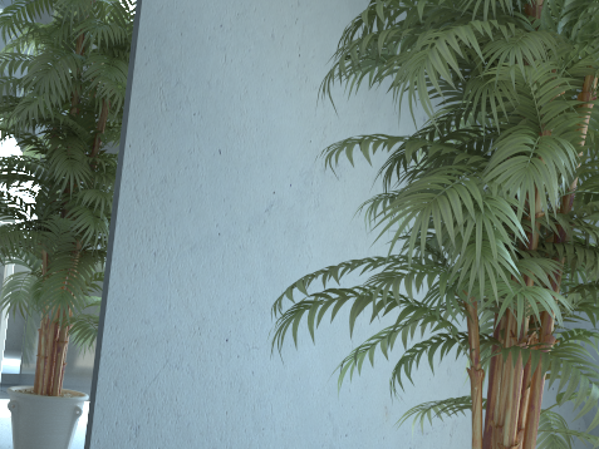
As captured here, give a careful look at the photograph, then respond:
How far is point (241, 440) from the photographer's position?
3.12m

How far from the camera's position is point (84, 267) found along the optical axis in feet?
9.28

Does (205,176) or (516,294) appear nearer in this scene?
(516,294)

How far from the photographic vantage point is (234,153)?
3075 millimetres

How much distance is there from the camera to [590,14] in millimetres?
2052

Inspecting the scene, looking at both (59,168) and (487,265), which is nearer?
(487,265)

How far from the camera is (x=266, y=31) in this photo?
3.13 metres

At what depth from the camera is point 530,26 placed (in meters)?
2.20

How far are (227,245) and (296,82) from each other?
52cm

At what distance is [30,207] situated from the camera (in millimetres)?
2737

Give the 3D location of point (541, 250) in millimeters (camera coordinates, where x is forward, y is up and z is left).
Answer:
(2156, -50, -468)

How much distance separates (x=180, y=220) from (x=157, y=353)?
359mm

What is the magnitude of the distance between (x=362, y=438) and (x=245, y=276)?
2.21 ft

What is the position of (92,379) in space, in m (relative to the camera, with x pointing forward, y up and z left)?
(2.85, -0.40, 0.53)

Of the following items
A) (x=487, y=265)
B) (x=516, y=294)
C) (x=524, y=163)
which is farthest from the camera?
(x=516, y=294)

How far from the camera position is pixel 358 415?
3.37m

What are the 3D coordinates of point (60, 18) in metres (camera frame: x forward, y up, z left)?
(2.77, 0.51, 0.59)

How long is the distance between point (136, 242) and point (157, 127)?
308 mm

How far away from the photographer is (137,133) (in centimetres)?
289

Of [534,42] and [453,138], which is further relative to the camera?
[453,138]

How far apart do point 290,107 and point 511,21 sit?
1.11 metres

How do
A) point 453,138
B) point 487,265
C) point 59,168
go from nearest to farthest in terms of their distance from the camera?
point 487,265, point 453,138, point 59,168

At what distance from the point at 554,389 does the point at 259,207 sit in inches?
56.1
